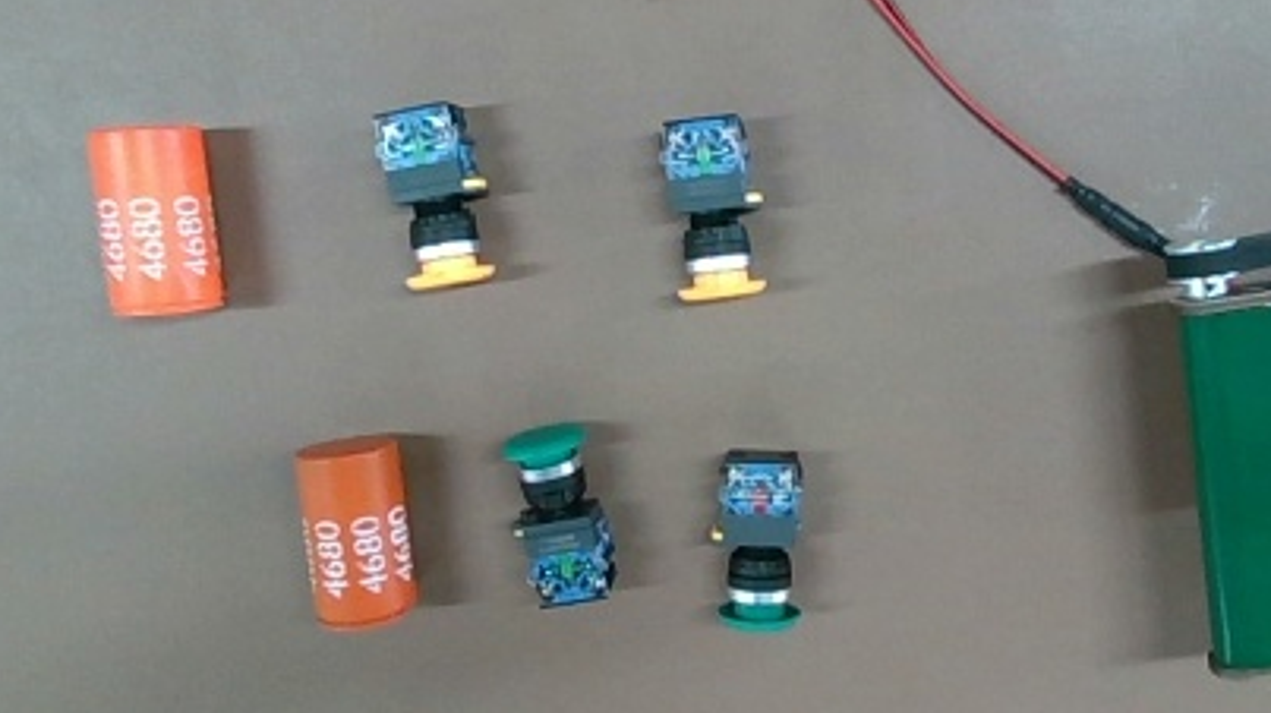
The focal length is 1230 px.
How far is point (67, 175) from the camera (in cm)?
55.9
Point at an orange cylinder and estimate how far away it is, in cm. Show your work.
Location: (149, 168)
Edges: (143, 126), (168, 314)
Apparent span = sqrt((168 - 143)^2 + (314 - 126)^2) = 190 px
Real span ≈ 8.0 cm
Depth = focal length * real span / apparent span = 1230 * 8.0 / 190 = 51.8 cm
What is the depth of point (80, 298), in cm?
56.7
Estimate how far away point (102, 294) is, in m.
0.57
